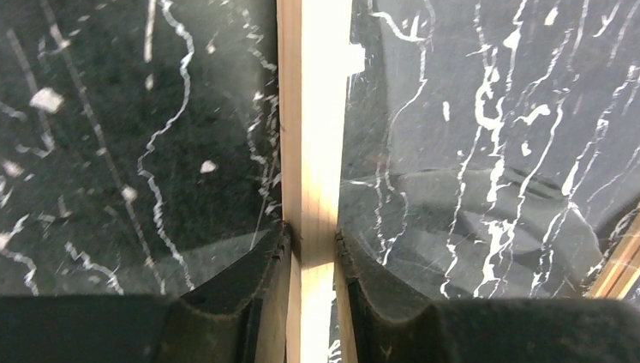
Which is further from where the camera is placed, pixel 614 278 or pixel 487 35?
pixel 614 278

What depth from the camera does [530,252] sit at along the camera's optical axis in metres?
0.266

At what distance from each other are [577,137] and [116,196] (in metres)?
0.237

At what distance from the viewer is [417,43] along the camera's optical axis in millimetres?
137

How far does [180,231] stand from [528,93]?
168 millimetres

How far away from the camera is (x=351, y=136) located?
0.482 feet

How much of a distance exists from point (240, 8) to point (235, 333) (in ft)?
0.306

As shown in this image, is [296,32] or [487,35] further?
[487,35]

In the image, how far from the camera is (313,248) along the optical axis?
0.145 metres

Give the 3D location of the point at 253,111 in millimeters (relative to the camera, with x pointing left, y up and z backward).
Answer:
(22, 23, -125)

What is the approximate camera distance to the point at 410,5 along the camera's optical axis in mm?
128

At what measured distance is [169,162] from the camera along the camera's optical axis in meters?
0.122

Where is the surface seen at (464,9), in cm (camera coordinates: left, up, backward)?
(-5.4, 6.4, -13.8)

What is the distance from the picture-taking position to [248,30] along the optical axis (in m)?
0.111

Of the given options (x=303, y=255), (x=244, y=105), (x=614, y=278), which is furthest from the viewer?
(x=614, y=278)

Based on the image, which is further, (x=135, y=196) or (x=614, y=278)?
(x=614, y=278)

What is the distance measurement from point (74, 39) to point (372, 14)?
0.290 ft

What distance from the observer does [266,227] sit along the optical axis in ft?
0.501

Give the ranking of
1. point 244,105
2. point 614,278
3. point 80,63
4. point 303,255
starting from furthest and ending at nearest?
point 614,278, point 303,255, point 244,105, point 80,63

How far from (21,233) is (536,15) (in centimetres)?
20.6

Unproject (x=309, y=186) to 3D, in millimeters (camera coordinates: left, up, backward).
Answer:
(4, -2, -129)

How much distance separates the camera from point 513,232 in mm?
240

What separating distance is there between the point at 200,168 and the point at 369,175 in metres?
0.071
